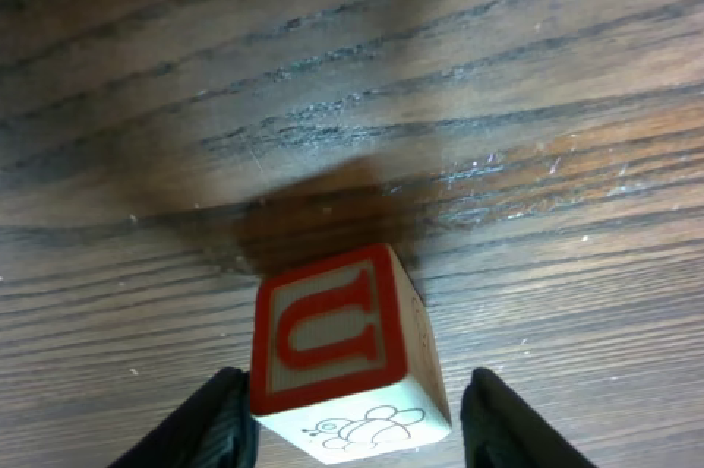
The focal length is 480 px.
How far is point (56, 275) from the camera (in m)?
0.096
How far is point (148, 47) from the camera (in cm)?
6.4
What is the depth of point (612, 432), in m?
0.184
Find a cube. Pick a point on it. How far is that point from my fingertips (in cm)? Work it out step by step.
Where the fingertips would meet: pixel (341, 394), depth: about 9.5 cm
Cube: pixel (349, 395), depth: about 7.9 cm
Forward = object depth - fingertip depth = 7.9 - 9.5 = -1.6 cm
Right of the fingertips: about 0.1 cm
Down from the fingertips: about -0.5 cm
Total distance = sqrt(forward^2 + right^2 + down^2) = sqrt((-1.6)^2 + 0.1^2 + (-0.5)^2) = 1.7 cm
